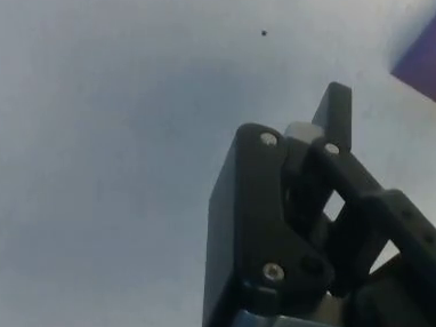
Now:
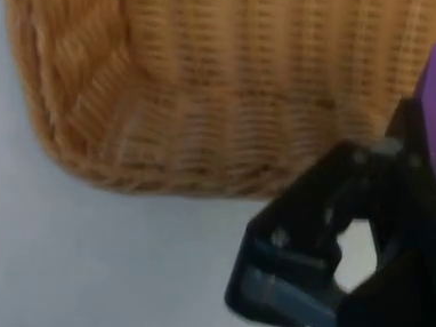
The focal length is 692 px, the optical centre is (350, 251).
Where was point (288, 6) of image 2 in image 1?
out of view
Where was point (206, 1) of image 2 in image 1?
out of view
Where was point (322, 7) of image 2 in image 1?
out of view
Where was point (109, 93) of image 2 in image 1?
out of view
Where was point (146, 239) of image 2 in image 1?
out of view
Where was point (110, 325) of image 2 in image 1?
out of view
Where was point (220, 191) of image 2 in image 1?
out of view
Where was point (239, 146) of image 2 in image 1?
out of view
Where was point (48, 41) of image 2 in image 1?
out of view
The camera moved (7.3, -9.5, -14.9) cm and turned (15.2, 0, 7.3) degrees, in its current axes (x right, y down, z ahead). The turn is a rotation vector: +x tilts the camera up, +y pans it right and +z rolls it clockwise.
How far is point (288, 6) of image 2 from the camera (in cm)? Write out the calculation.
Same point in image 1: out of view, so can't triangulate
Depth by eye ≈ 31.9 cm
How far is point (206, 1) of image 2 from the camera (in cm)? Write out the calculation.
Same point in image 1: out of view, so can't triangulate
Depth by eye ≈ 31.6 cm
